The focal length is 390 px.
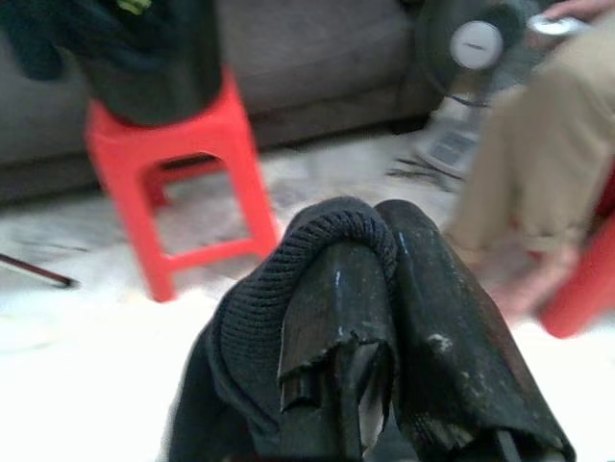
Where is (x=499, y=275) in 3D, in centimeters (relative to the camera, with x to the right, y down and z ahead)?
(46.5, 12.0, 95.3)

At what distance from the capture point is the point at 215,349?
0.301 ft

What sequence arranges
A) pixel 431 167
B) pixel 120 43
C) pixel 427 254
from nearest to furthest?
pixel 427 254 → pixel 120 43 → pixel 431 167

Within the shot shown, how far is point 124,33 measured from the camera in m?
0.46

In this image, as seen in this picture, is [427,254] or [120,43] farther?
[120,43]

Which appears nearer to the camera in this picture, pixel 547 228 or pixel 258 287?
pixel 258 287

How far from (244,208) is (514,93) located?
525 millimetres

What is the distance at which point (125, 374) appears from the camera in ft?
2.71

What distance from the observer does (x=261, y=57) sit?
920 millimetres

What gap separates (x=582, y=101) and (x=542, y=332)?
0.58 meters

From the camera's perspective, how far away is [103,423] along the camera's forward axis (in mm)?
772

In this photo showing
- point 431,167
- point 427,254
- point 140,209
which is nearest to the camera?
point 427,254

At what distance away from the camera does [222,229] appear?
3.557ft

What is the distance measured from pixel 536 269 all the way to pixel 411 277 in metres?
0.91

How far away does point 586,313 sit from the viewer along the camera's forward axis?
2.698 feet

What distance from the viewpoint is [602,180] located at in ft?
1.88

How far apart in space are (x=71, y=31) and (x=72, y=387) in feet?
2.29

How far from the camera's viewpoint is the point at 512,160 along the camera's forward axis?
63.7 centimetres

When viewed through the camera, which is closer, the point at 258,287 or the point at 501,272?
the point at 258,287

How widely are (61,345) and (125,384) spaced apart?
18.9cm

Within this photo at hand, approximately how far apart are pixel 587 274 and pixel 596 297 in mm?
52

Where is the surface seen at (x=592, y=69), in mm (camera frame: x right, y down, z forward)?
(360, -198, 498)

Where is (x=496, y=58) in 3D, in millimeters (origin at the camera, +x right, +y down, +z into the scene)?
(418, -373, 870)
